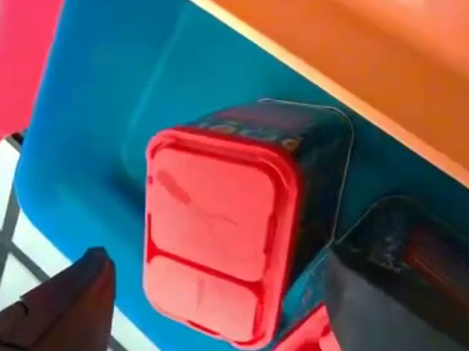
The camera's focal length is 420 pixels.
Question: Relative move from jaws to the red lid located at (x=222, y=178)?
Answer: The red lid located at (x=222, y=178) is 0 cm to the right, 2 cm up and 1 cm forward.

Question: Relative move from jaws to the glossy orange tray located at (x=441, y=44)?
Answer: The glossy orange tray located at (x=441, y=44) is 8 cm to the right, 6 cm up and 6 cm forward.

